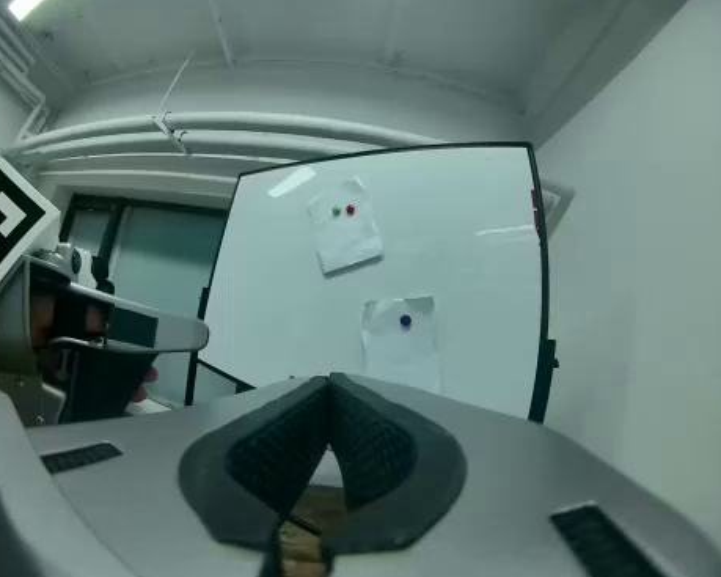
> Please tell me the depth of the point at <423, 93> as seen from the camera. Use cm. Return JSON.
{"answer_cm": 168.4}
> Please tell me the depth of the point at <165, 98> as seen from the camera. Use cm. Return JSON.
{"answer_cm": 137.0}
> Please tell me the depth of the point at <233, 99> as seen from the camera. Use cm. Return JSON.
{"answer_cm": 151.1}
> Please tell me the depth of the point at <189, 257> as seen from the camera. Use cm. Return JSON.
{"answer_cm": 175.2}
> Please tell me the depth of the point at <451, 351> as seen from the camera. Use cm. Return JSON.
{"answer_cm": 59.1}
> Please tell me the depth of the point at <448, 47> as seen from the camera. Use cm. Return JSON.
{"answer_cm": 138.5}
